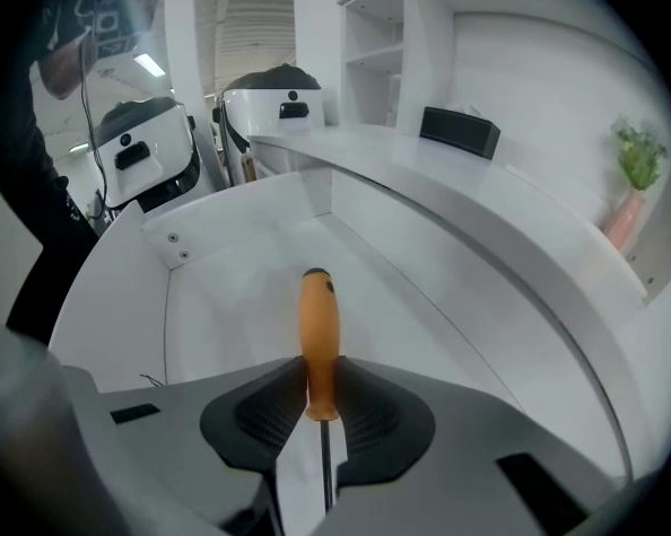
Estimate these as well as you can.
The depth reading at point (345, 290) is 19.3 centimeters.
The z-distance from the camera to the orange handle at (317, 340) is 10.4 centimeters.
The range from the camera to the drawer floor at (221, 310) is 16.6 centimeters.
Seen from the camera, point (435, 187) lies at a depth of 8.0 centimeters.
